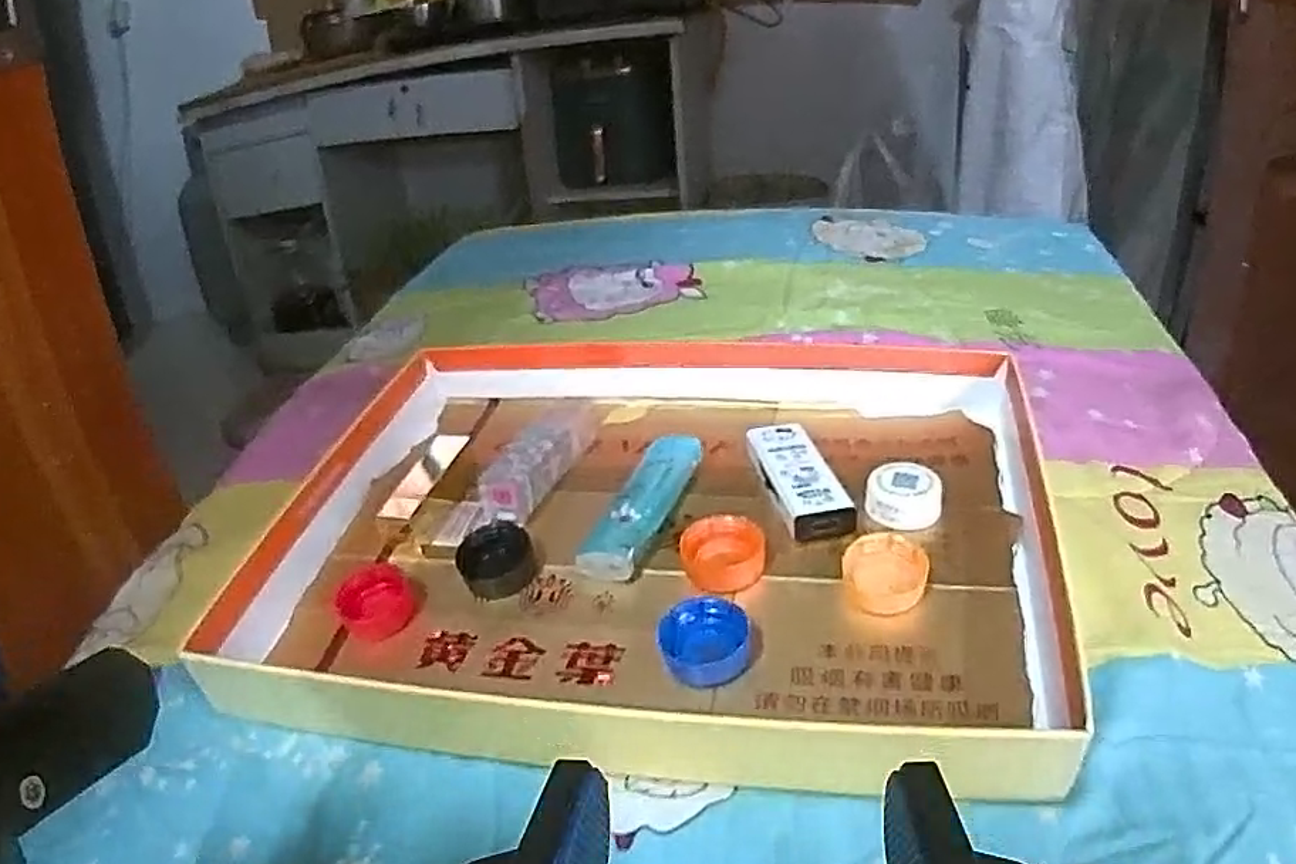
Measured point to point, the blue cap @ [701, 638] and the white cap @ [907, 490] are 10.3 cm apart.
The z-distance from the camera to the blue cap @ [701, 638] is 29.2 cm.
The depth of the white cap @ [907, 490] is 33.5 cm.
